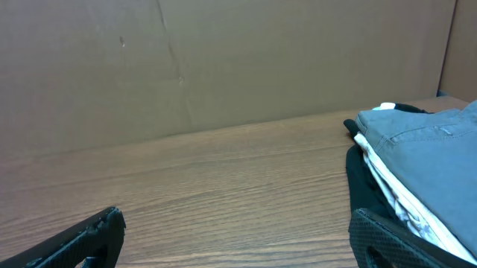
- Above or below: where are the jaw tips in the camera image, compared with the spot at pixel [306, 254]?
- Above.
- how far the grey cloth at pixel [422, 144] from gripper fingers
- 0.33 metres.
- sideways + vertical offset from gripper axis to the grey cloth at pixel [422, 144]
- Right 0.24 metres, down 0.07 metres.
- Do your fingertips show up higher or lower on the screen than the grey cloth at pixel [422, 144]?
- Lower.
